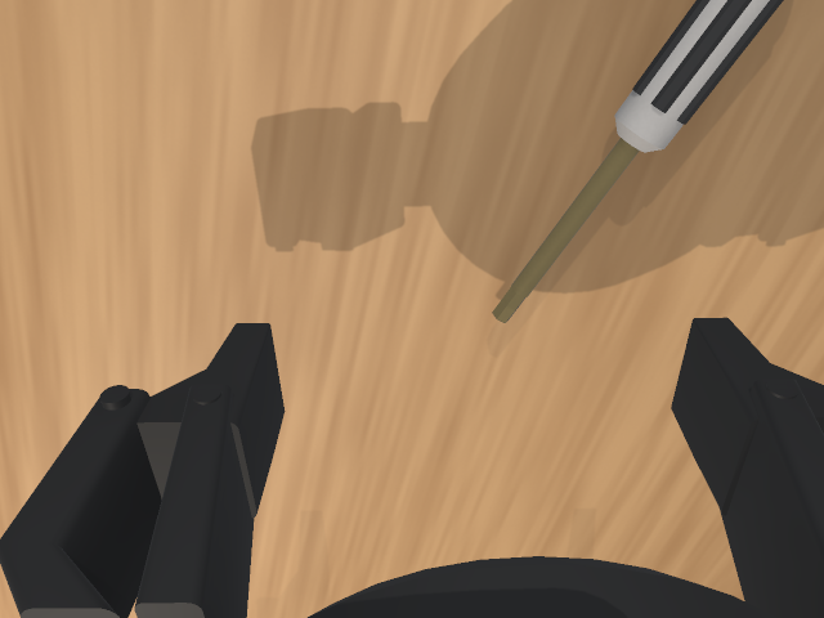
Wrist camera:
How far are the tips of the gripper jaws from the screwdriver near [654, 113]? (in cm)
About 7.1 cm

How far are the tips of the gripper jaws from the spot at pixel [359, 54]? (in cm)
About 8.0 cm

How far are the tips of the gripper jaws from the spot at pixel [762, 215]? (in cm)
About 9.8 cm

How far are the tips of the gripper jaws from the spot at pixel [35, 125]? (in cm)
About 12.7 cm

